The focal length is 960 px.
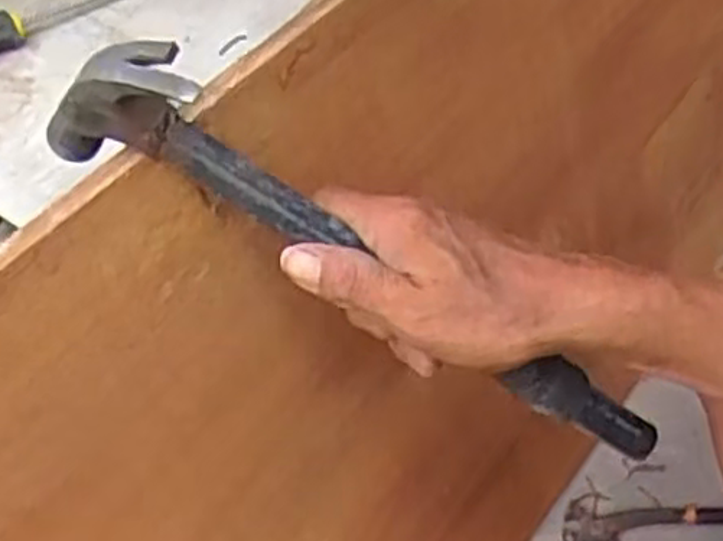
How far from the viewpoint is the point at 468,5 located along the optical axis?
0.56 meters

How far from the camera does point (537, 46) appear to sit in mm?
645

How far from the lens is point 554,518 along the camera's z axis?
0.80 metres

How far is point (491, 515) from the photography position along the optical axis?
71.6 cm

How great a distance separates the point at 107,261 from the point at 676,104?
1.824 feet

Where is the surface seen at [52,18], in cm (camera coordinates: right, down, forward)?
(-20.0, -16.3, 60.7)

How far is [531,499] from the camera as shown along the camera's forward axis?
0.75 m

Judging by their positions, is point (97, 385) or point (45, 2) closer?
point (97, 385)

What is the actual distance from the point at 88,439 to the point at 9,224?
15.5cm

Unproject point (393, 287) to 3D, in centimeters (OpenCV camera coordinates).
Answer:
(1.4, 0.7, 41.5)

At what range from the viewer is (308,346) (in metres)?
0.53

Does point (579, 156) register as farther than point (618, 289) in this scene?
Yes

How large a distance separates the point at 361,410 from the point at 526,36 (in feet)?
0.88

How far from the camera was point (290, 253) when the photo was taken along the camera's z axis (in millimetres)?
427

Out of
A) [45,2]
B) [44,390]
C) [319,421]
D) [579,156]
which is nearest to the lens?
[44,390]

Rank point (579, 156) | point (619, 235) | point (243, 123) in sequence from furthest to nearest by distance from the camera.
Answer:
point (619, 235), point (579, 156), point (243, 123)

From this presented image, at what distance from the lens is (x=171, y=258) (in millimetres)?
440

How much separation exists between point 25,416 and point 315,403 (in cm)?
17.8

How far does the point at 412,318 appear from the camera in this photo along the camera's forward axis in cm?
41.1

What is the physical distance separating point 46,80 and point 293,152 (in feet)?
0.59

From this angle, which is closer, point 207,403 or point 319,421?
point 207,403

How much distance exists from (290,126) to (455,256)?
129 millimetres

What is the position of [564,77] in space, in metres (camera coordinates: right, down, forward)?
(0.147, -0.139, 0.681)
